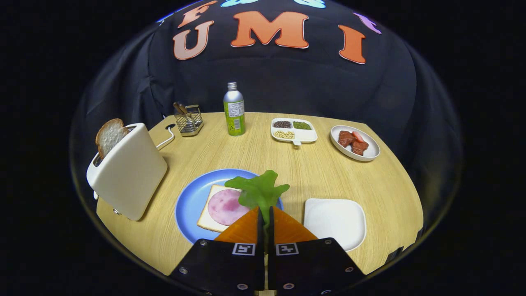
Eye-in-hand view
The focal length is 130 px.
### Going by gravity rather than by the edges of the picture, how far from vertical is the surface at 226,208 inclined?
86 deg

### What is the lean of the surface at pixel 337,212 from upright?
88 deg

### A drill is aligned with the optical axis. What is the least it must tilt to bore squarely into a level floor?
51 deg

